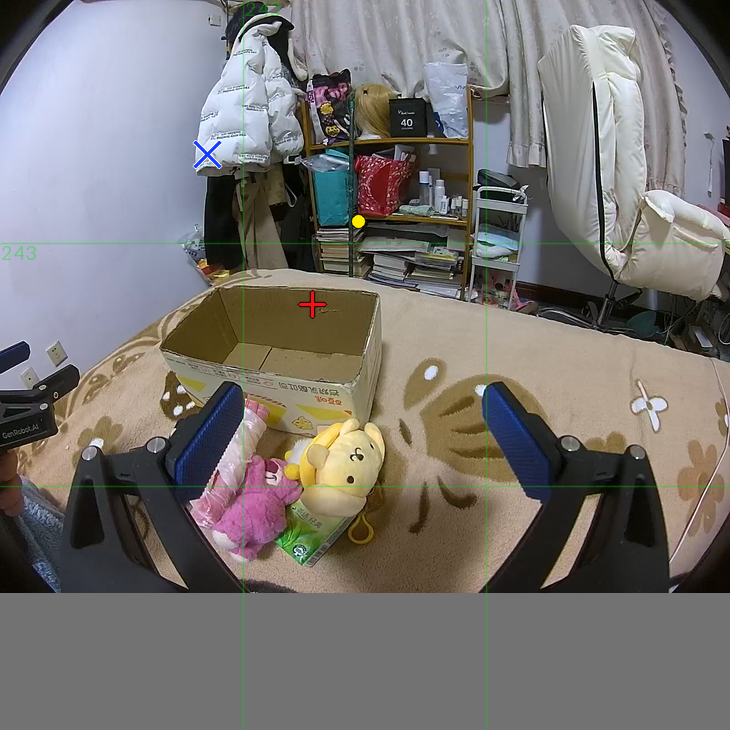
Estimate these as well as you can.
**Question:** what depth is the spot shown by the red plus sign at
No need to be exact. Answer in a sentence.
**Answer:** Its depth is about 37 cm.

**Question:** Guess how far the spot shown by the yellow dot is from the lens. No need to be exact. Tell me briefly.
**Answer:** Close to 121 cm.

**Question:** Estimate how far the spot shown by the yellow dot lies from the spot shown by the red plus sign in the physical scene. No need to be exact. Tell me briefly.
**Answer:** ~92 cm

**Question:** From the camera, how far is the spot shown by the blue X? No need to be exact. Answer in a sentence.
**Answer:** It's about 79 cm away.

